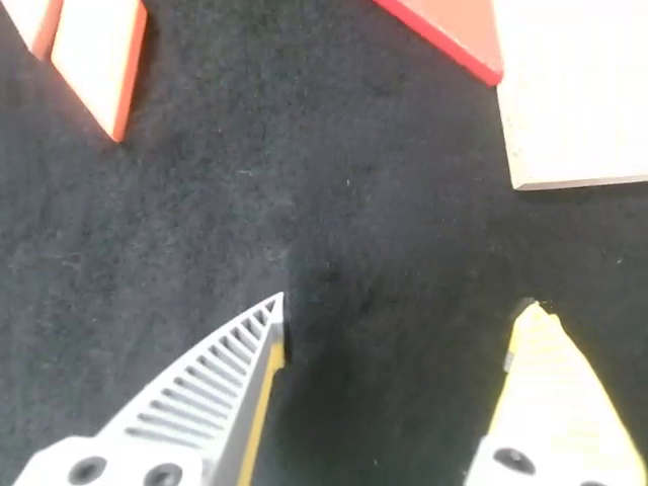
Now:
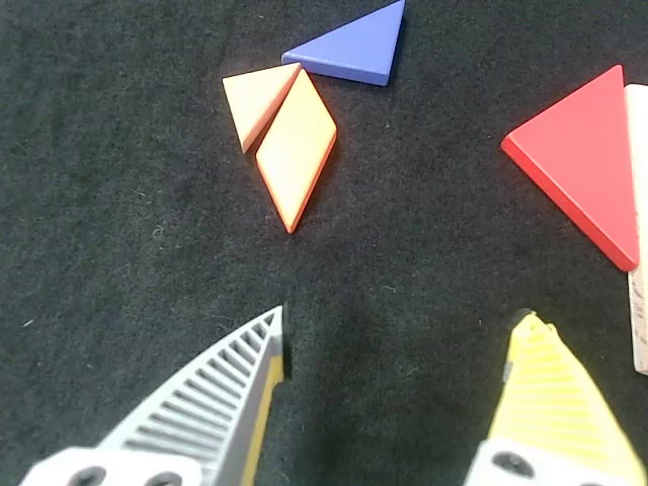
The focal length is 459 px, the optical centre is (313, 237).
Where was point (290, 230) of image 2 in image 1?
[117, 139]
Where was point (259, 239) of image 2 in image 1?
[87, 158]
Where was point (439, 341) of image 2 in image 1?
[310, 211]
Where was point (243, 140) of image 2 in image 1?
[32, 45]
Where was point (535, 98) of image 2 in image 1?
out of view
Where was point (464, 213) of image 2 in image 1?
[311, 63]
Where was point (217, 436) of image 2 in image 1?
on the gripper
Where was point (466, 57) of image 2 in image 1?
out of view
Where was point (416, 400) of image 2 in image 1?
[298, 277]
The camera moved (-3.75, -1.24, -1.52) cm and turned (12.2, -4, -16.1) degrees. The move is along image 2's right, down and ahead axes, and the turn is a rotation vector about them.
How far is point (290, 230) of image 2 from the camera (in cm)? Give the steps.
Same point in image 1: (117, 139)
Lens distortion: small
Without the rotation = (117, 139) rotated by (-12.2, 4, 16.1) degrees = (179, 195)
Parallax in x = 179 - 290 = -111 px
Pixels from centre = 179 - 313 = -134 px
Depth = (focal length * move right - pixels from centre * move ahead) / parallax = (459 * (-3.75) - (-134) * (-1.52)) / (-111) = (-1721.25 - 203.68) / (-111) = -1924.93 / (-111) = 17.3 cm
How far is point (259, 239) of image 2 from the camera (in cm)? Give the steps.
Same point in image 1: (87, 158)
Lens distortion: small
Without the rotation = (87, 158) rotated by (-12.2, 4, 16.1) degrees = (146, 204)
Parallax in x = 146 - 259 = -113 px
Pixels from centre = 146 - 313 = -167 px
Depth = (focal length * move right - pixels from centre * move ahead) / parallax = (459 * (-3.75) - (-167) * (-1.52)) / (-113) = (-1721.25 - 253.84) / (-113) = -1975.09 / (-113) = 17.5 cm
